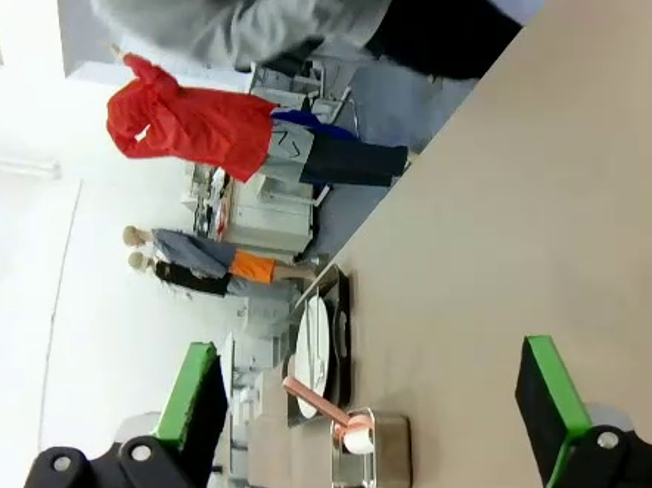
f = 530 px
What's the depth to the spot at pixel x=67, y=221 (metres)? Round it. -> It's roughly 5.41m from the lens.
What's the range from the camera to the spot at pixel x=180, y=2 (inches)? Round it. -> Estimated at 33in.
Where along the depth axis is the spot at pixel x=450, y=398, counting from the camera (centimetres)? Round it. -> Approximately 60cm.
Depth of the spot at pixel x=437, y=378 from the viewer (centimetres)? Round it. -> 63cm or so.
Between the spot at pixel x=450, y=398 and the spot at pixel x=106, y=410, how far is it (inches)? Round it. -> Best guess: 199in.
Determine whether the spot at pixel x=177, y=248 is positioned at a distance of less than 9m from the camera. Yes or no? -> yes
